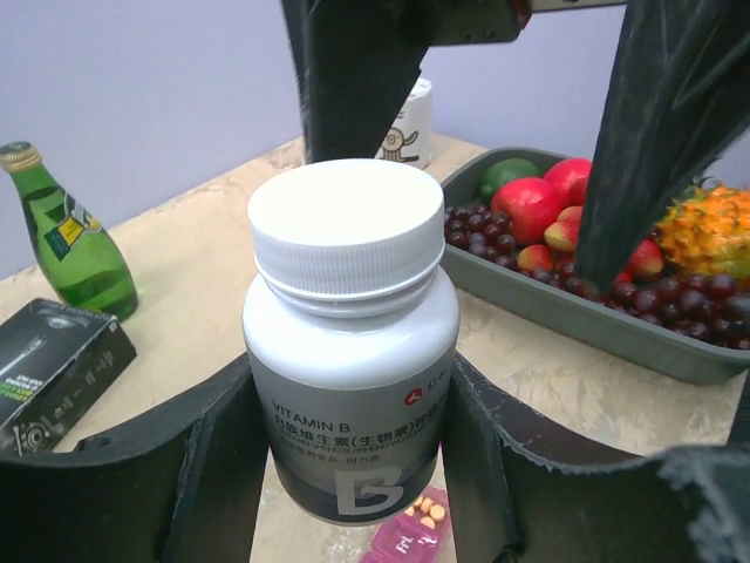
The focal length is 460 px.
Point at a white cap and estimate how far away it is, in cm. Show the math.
Pixel: (345, 229)
Opposite edges: (252, 229), (442, 229)
Size in pixels = 442 - 252 = 190 px
True size ≈ 3.5 cm
Distance from the camera = focal length × true size / size in pixels = 460 × 3.5 / 190 = 8.5 cm
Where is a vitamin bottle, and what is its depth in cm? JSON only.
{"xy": [349, 313], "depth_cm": 8.3}
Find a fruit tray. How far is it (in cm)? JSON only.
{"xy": [696, 363], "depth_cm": 36.5}
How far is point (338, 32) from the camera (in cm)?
14.1
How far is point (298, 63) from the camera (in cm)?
14.2
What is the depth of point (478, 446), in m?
0.093
